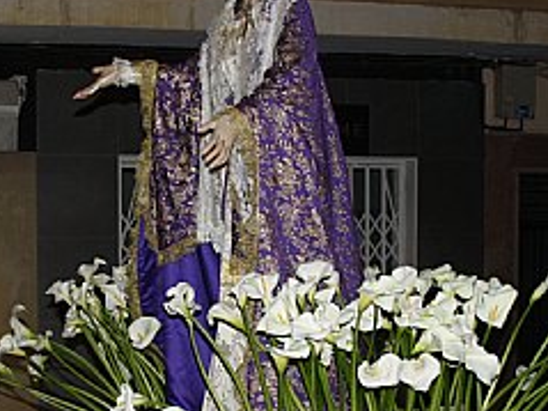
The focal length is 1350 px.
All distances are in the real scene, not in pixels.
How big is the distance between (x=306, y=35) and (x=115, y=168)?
603 cm

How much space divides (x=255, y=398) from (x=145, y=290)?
1.73ft

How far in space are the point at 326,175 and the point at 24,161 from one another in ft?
20.1

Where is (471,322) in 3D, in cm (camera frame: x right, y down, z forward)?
(53, 32, 369)

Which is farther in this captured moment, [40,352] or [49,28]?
[49,28]

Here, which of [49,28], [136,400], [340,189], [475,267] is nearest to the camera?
[136,400]

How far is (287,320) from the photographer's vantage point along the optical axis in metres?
3.42

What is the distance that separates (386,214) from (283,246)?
276 inches

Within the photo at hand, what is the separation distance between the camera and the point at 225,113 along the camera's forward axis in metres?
4.06

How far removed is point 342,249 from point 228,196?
1.31ft

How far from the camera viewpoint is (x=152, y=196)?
445 cm

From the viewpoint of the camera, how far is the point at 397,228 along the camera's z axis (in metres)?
11.1

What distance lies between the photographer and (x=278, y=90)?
4187 mm

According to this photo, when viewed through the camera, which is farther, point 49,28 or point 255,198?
point 49,28

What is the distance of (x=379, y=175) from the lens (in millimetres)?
11120

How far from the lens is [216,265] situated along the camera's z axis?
430 centimetres

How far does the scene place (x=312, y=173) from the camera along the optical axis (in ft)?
13.7

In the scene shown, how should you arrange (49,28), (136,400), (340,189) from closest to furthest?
1. (136,400)
2. (340,189)
3. (49,28)

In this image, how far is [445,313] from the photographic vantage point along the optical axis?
11.9 feet

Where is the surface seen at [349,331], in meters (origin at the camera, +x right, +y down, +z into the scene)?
(0.19, 0.32, 3.46)

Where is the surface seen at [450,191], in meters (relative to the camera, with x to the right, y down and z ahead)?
(1.43, -0.11, 11.17)

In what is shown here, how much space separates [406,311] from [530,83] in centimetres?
823

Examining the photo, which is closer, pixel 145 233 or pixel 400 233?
pixel 145 233
